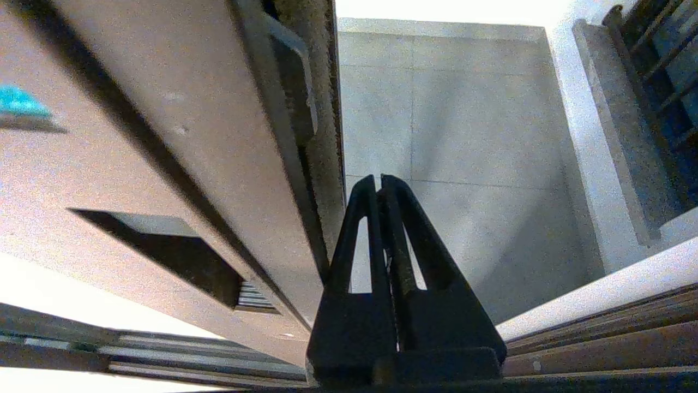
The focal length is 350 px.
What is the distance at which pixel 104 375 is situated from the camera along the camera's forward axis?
98.6 centimetres

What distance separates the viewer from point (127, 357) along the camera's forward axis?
3.293 feet

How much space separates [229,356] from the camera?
3.208ft
